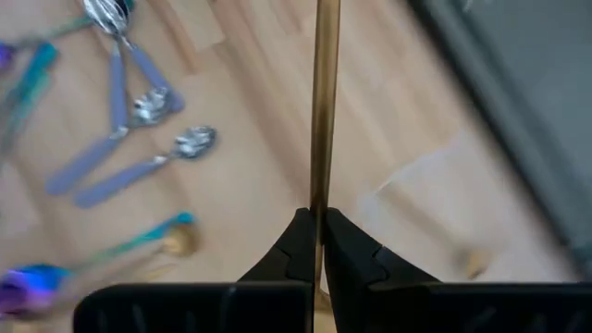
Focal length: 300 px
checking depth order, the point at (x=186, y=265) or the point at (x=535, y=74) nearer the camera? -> the point at (x=186, y=265)
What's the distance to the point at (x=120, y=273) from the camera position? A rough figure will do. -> 32 cm
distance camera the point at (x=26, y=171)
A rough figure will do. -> 32 cm
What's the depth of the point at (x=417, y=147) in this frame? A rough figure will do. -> 40 cm
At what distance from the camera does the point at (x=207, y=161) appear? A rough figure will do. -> 35 cm
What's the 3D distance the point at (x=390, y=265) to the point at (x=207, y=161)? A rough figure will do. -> 31 cm
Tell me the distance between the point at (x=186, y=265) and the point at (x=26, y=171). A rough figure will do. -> 20 cm
